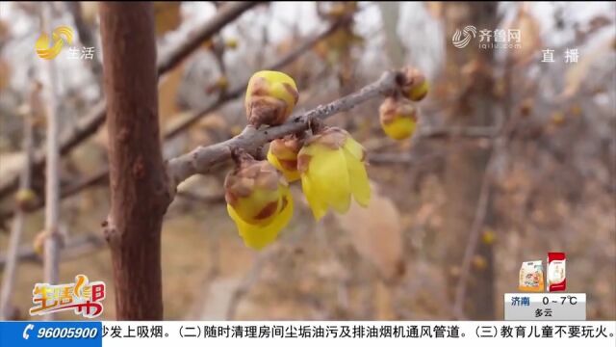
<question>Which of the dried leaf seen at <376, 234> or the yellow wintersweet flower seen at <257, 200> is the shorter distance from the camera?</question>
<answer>The yellow wintersweet flower</answer>
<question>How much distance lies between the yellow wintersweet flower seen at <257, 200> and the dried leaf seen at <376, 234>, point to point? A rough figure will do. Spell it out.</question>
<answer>Fifteen centimetres</answer>
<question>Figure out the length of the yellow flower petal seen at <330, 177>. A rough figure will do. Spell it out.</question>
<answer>Two centimetres</answer>
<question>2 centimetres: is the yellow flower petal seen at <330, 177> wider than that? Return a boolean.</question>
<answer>False</answer>
